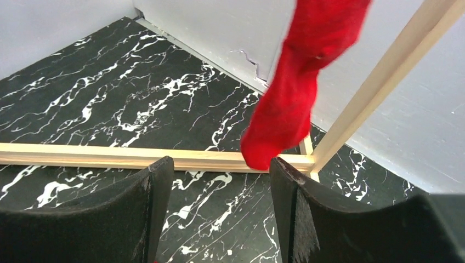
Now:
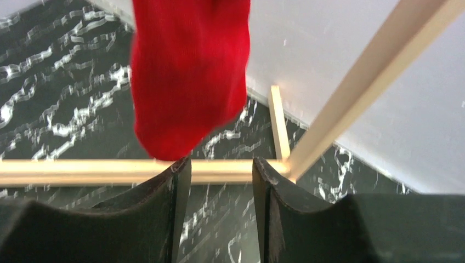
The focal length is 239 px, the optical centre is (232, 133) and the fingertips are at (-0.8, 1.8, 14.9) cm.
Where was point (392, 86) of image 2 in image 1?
[396, 98]
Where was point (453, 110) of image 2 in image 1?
[446, 118]
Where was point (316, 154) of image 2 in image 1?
[332, 152]
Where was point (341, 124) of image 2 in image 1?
[351, 128]
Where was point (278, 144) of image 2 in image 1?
[303, 143]
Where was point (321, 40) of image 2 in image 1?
[339, 62]
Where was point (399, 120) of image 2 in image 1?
[403, 126]
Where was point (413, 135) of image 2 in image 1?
[415, 138]
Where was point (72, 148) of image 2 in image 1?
[137, 141]
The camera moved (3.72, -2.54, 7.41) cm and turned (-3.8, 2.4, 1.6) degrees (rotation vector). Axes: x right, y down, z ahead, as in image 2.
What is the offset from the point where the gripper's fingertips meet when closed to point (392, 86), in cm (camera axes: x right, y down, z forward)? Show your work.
Match in image 1: (396, 98)
Lens distortion: small, but the shift is too small to rely on once the turn is undone
Estimated depth ≈ 25.9 cm
Right of the camera ≈ 17.6 cm
Down from the camera ≈ -5.2 cm
From the fingertips = (right, down, depth) - fingertips = (17.6, -5.2, 25.9) - (-0.8, 1.8, 14.9) = (18.4, -7.0, 11.0) cm
Between the fingers? no
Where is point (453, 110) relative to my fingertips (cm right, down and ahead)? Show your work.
Match in image 1: (446, 118)
Lens distortion: small
Without the rotation = (446, 118) rotated by (3.8, -2.4, -1.6) degrees = (429, 97)
Parallax in x = 429 - 453 = -24 px
Pixels from centre = 429 - 232 = 197 px
Depth = (focal length · move right - pixels from centre · move ahead) / parallax = (239 · 3.72 - 197 · 7.41) / (-24) = (889.08 - 1459.77) / (-24) = -570.69 / (-24) = 23.8 cm
Right of the camera ≈ 22.4 cm
Down from the camera ≈ -2.3 cm
From the fingertips = (right, down, depth) - fingertips = (22.4, -2.3, 23.8) - (-0.8, 1.8, 14.9) = (23.2, -4.1, 8.9) cm
Between the fingers? no
